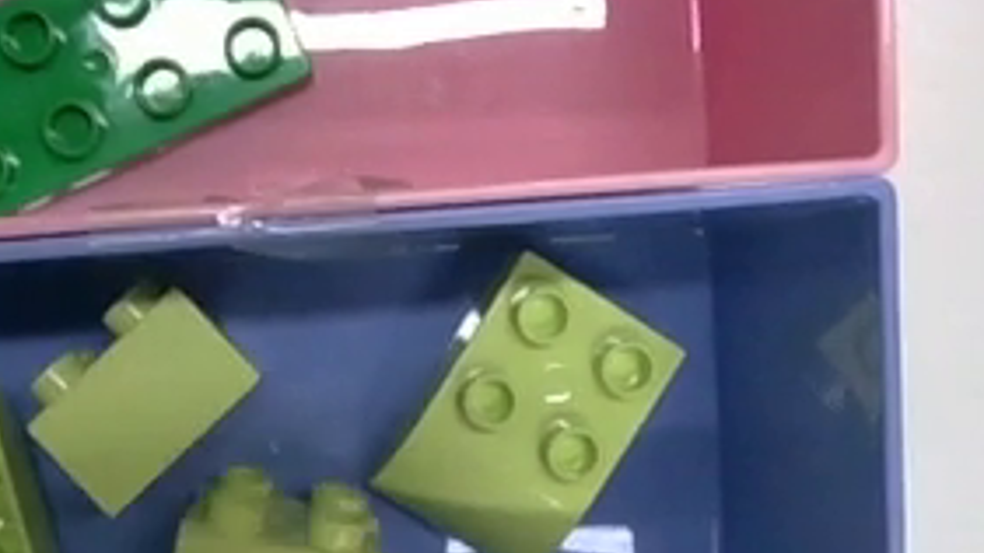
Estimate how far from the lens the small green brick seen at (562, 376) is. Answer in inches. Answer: ~8.7 inches
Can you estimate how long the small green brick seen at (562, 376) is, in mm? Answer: ~45 millimeters
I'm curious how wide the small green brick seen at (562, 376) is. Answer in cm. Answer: ~3.1 centimeters
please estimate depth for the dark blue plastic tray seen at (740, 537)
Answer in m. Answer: ~0.240 meters
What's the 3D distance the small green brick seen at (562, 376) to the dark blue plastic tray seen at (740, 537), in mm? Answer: ~47 millimeters
